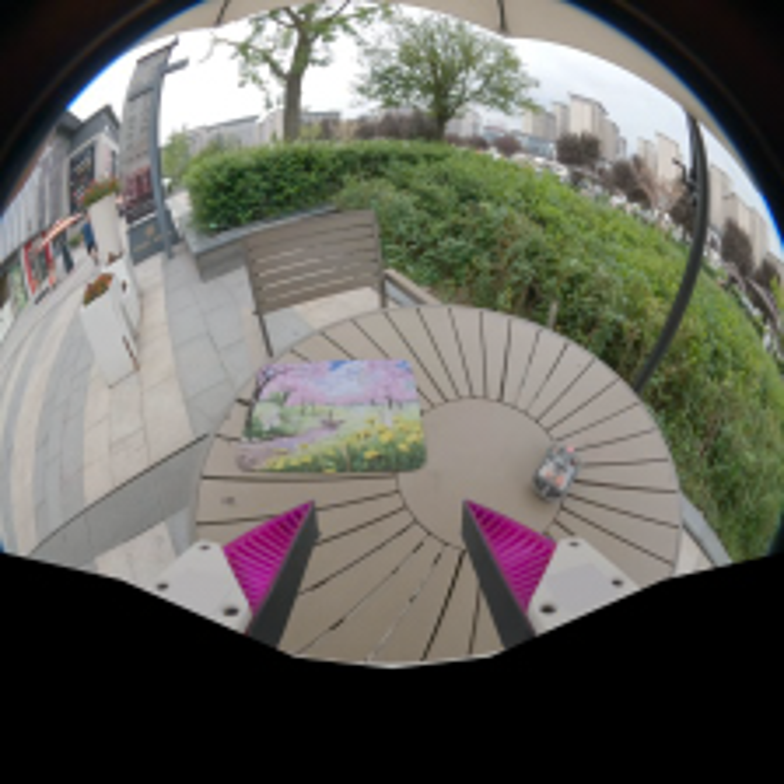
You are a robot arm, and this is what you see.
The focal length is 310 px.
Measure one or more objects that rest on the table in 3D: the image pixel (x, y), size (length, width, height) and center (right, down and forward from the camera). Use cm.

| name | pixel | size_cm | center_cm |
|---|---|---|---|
| small transparent jar | [558, 467] | [9.0, 6.0, 2.9] | [23.4, 11.6, 38.5] |

